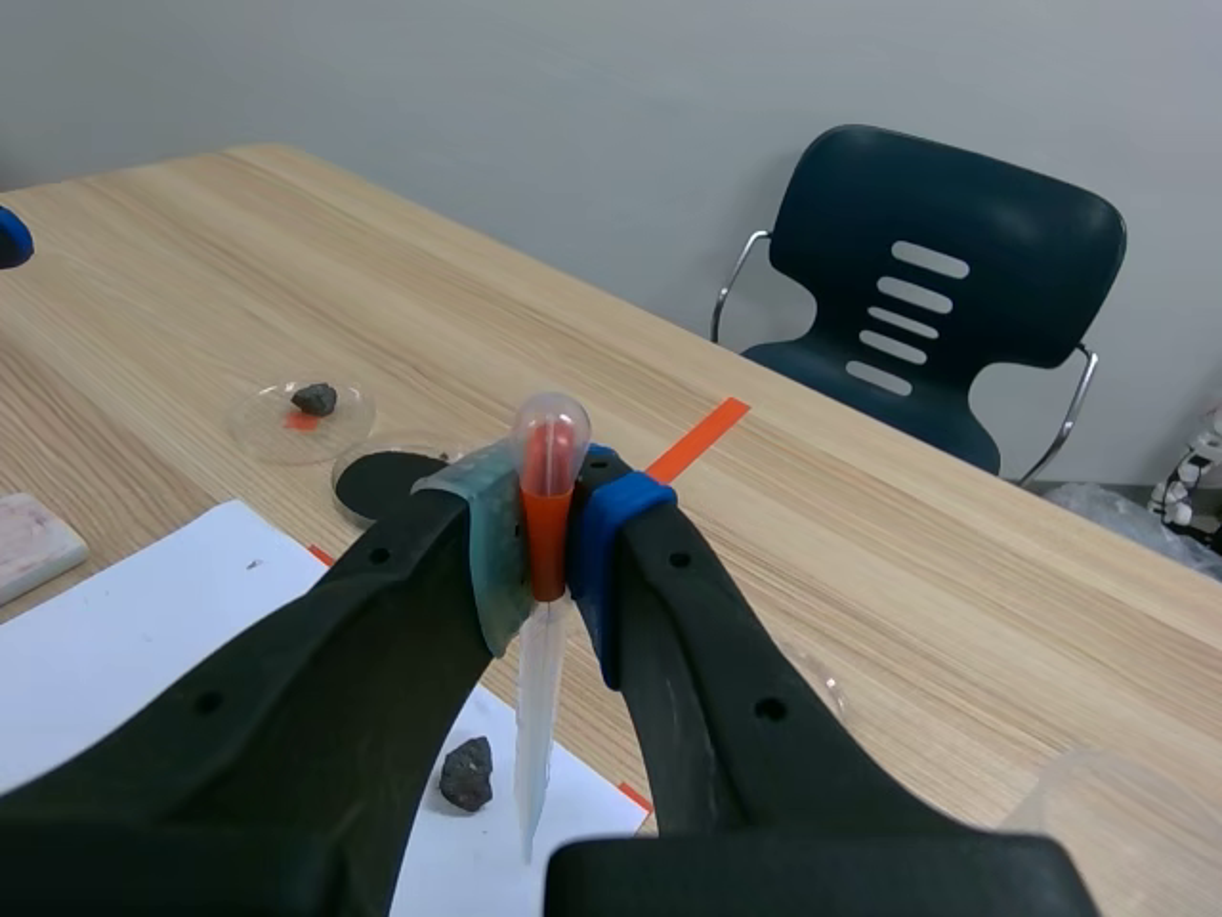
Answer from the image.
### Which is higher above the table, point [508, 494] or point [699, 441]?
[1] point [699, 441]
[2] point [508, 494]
[2] point [508, 494]

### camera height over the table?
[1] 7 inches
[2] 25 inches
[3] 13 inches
[3] 13 inches

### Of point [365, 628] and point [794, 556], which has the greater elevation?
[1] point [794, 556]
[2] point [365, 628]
[2] point [365, 628]

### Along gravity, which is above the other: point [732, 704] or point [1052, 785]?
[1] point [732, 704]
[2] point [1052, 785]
[1] point [732, 704]

